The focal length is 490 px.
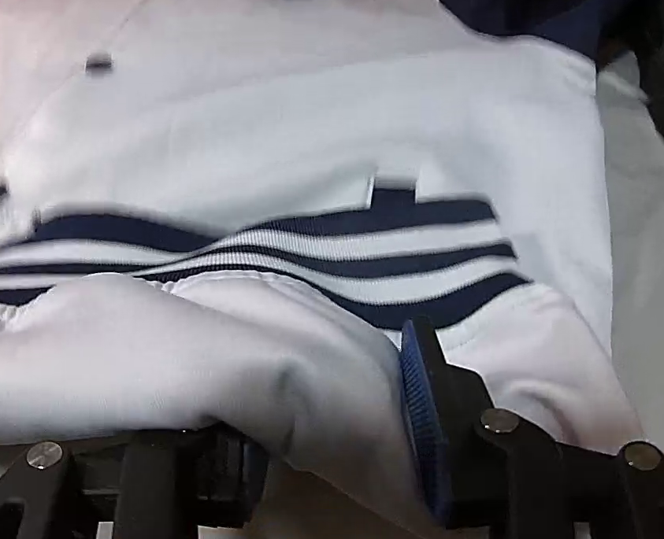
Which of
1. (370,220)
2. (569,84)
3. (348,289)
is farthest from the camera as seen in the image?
(569,84)

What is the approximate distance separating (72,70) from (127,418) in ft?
0.853

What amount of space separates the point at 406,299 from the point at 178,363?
9.2 centimetres

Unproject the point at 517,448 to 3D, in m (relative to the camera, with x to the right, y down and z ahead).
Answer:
(0.031, 0.031, 0.074)

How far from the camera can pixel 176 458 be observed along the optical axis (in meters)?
0.075

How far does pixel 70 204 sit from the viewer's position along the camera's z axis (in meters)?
0.192

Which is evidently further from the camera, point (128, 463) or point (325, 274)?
point (325, 274)

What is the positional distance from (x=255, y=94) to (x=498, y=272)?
152 millimetres

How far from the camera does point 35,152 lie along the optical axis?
0.691ft

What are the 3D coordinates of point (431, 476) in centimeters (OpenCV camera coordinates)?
(1.7, 3.7, 7.8)

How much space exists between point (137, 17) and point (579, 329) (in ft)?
1.111

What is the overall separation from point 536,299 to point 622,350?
63 millimetres

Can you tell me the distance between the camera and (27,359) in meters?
0.101

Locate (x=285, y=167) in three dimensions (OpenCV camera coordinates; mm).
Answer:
(-21, -45, 211)

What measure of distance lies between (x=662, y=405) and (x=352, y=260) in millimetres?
144

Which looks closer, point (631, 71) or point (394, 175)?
point (394, 175)

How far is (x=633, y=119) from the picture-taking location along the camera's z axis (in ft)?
0.833

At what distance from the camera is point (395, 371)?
4.46 inches

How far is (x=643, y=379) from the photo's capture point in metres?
0.168

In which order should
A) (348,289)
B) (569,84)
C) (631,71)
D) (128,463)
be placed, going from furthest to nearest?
(631,71) → (569,84) → (348,289) → (128,463)

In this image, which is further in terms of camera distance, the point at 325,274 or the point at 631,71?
the point at 631,71

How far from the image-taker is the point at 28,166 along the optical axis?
0.205 metres

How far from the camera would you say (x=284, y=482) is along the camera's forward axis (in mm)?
140
